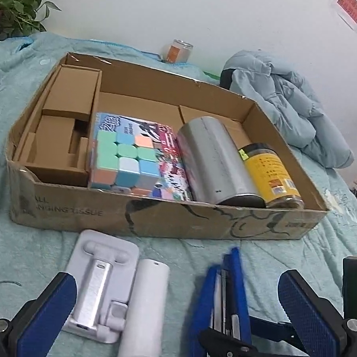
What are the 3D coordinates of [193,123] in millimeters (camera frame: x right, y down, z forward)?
(22, -83, 364)

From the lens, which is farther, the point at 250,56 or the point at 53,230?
the point at 250,56

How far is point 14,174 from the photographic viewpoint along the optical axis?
0.650 feet

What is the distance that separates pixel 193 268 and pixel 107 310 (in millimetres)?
120

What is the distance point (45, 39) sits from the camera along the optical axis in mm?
633

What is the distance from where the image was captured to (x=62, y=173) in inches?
8.80

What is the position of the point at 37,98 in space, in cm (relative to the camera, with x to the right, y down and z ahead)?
(-19.5, -11.6, 28.9)

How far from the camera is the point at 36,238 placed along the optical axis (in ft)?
0.75

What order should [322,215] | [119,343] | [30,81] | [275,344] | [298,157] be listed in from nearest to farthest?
1. [119,343]
2. [275,344]
3. [322,215]
4. [30,81]
5. [298,157]

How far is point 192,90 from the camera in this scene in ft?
1.79

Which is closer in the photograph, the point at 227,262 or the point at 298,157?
the point at 227,262

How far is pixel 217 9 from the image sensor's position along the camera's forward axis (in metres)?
0.87

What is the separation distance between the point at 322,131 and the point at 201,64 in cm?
63.7

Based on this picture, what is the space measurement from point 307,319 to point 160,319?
6.43 inches

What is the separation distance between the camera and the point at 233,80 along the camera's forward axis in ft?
2.28

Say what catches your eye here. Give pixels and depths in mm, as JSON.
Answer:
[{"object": "white handheld fan", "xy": [142, 339], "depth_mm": 174}, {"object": "silver cylinder", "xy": [215, 159], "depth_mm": 308}, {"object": "pastel puzzle cube", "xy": [123, 161], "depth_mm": 218}, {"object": "white folding stand", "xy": [101, 289], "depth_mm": 200}, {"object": "colourful booklet", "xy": [171, 164], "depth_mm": 342}, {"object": "cardboard box", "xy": [160, 217], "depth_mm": 260}]

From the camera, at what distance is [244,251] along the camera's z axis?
32.4 cm

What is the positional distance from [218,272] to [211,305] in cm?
4.6
